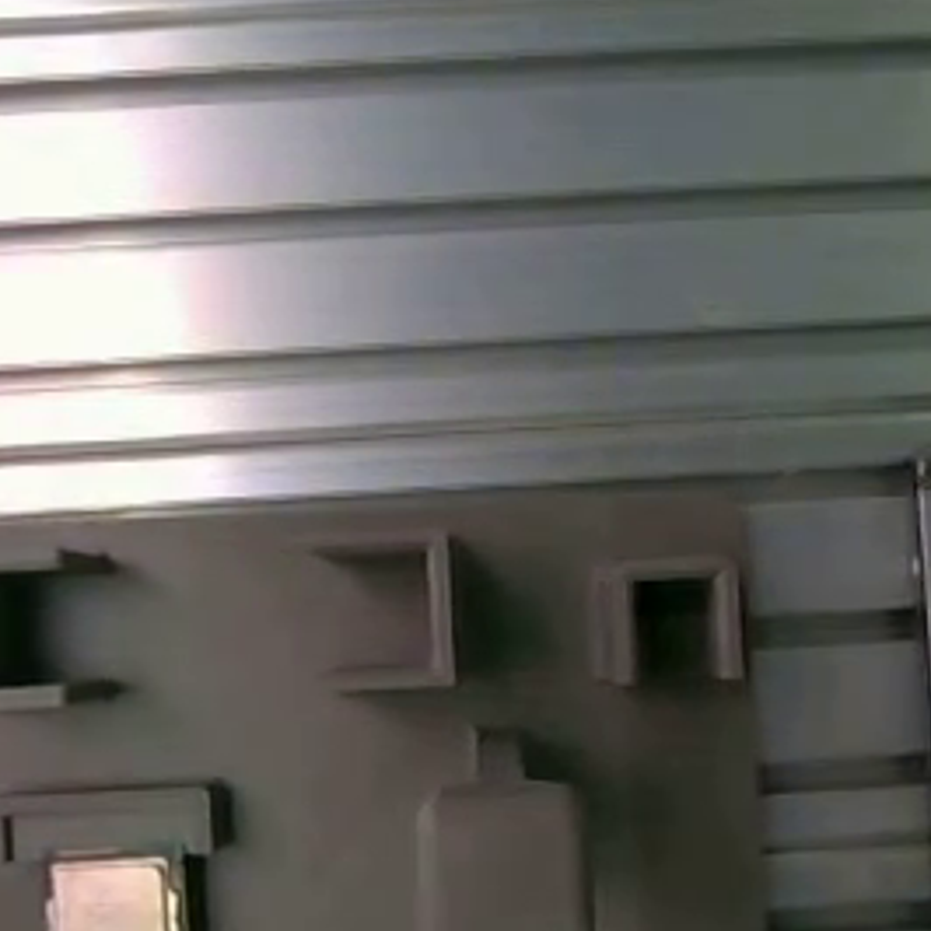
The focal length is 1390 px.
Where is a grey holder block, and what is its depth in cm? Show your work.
Pixel: (505, 887)
Edge pixels: (418, 852), (586, 852)
Size in the image = 586 − 418 = 168 px
True size ≈ 2.8 cm
Distance from the camera = focal length × true size ÷ size in the image = 1390 × 2.8 ÷ 168 = 23.2 cm
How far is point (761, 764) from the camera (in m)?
0.380
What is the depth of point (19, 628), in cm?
36.7
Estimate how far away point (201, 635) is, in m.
0.373
